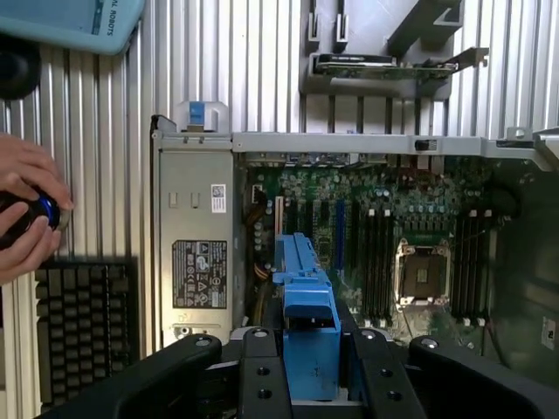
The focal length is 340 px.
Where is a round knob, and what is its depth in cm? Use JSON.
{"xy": [35, 213], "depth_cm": 43.4}
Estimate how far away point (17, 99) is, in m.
0.467
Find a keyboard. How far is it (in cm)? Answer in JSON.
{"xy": [84, 328], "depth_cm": 46.0}
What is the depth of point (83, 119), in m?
0.470
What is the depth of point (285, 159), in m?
0.350
